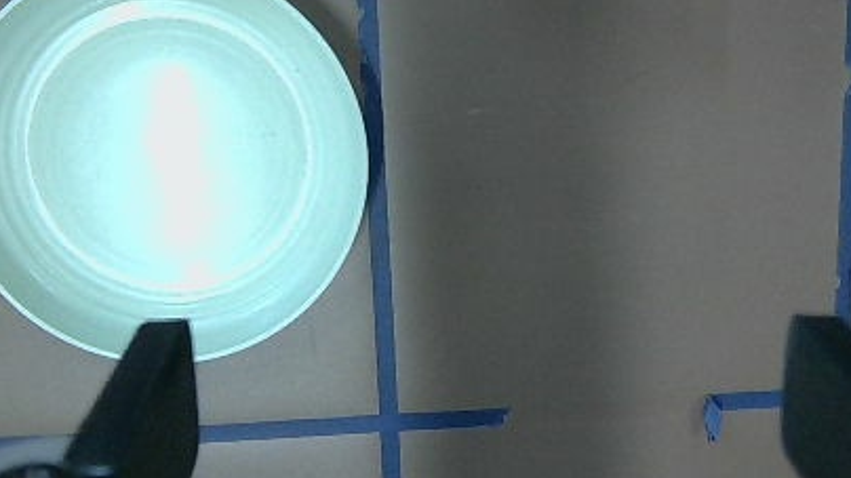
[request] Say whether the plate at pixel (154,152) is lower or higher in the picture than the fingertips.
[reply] Higher.
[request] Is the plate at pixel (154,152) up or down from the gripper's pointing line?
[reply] down
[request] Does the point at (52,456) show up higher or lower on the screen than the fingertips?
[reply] Lower.
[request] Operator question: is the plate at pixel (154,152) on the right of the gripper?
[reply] Nope.
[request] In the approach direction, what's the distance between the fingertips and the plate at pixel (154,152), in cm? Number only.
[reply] 31
